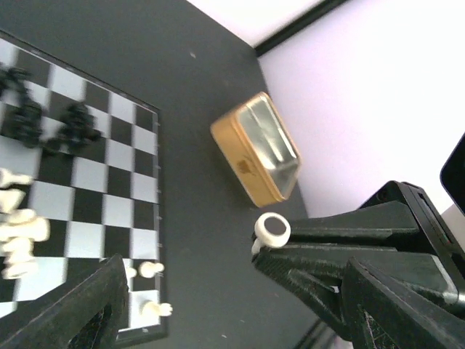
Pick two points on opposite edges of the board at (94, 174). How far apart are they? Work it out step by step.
True span ≈ 13.8 cm
Opposite edges: (27, 174), (158, 174)
Span in pixels = 158 - 27 = 131 px
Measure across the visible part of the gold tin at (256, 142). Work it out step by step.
True span ≈ 19.0 cm
Opposite edges: (235, 108), (289, 195)
Span in pixels = sqrt((289 - 235)^2 + (195 - 108)^2) = 102 px
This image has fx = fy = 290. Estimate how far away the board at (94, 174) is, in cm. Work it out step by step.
Distance = focal length * true span / span in pixels = 290 * 13.8 / 131 = 30.5 cm
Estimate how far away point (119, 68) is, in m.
0.376
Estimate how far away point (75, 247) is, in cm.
24.7
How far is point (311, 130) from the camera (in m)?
0.779
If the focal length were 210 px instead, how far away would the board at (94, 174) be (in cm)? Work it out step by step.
Distance = focal length * true span / span in pixels = 210 * 13.8 / 131 = 22.1 cm
